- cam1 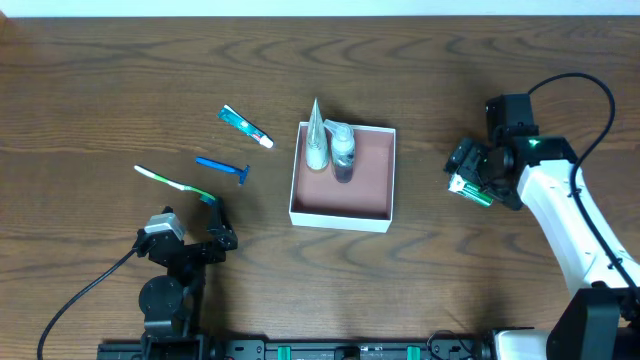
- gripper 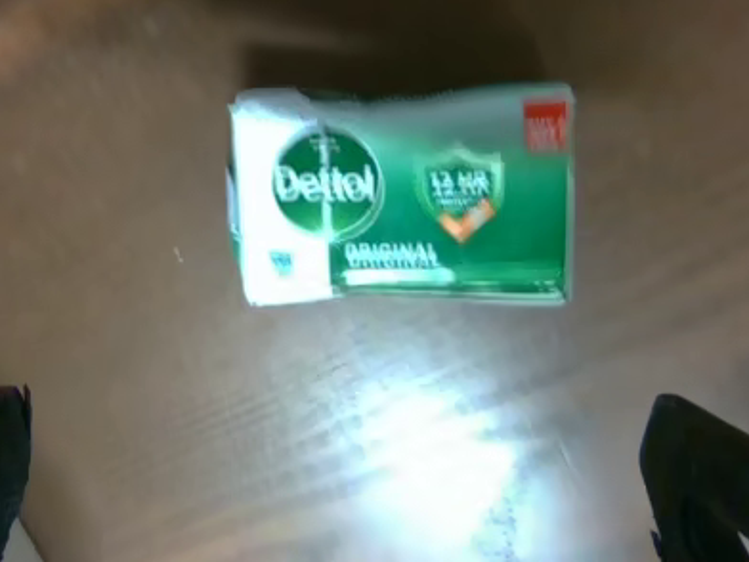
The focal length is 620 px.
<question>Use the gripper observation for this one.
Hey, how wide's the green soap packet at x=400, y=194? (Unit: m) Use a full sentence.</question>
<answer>A grasp on the green soap packet at x=400, y=194 requires a jaw opening of about 0.049 m.</answer>
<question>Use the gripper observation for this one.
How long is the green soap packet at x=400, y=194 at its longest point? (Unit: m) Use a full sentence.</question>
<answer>The estimated length of the green soap packet at x=400, y=194 is 0.087 m.</answer>
